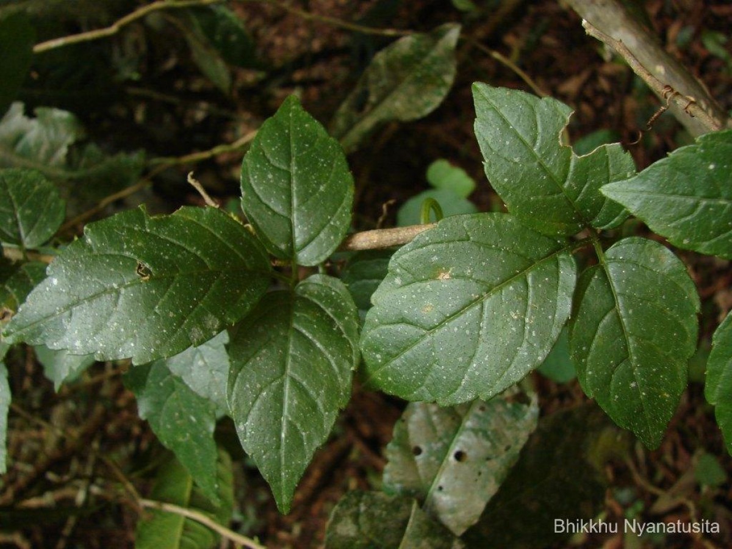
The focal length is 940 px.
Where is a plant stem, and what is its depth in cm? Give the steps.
Location: (382, 238)
Opposite edges: (338, 246), (435, 226)
Apparent size = √((435 - 338)² + (246 - 226)²) = 99 px
Actual size ≈ 2.8 cm
Depth = focal length · actual size / apparent size = 940 · 2.8 / 99 = 26.6 cm
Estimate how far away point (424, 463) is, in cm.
32.5
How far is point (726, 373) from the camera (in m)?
0.224
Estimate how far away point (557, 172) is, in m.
0.234
